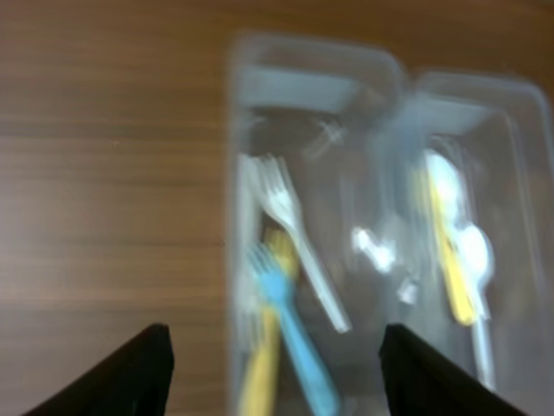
Would you say the point at (143, 186) sits under 30 inches away from the camera? Reply YES or NO. YES
what depth is the point at (438, 22) at
Use inches. Just the number. 17.5
Next, the distance between the point at (143, 186) and the point at (147, 210). Use inches. Just the number. 0.9
